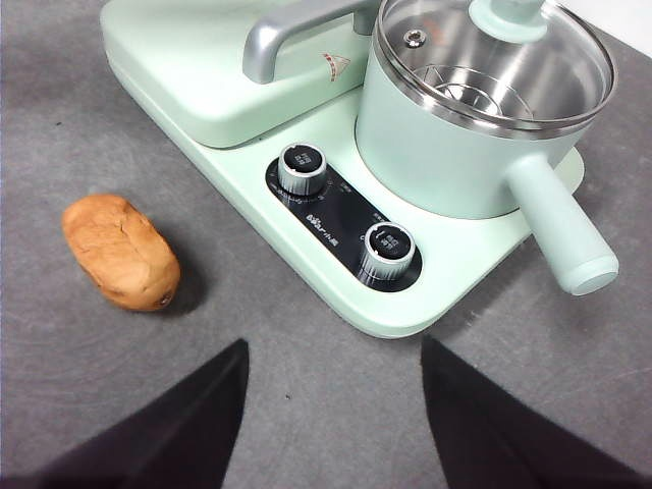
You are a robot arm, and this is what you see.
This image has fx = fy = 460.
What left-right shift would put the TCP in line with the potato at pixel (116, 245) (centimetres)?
14 centimetres to the left
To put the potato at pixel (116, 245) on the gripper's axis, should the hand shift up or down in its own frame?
down
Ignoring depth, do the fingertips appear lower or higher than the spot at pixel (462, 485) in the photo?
higher
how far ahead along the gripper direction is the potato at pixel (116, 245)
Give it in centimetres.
around 17 centimetres
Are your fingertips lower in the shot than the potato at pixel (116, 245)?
yes
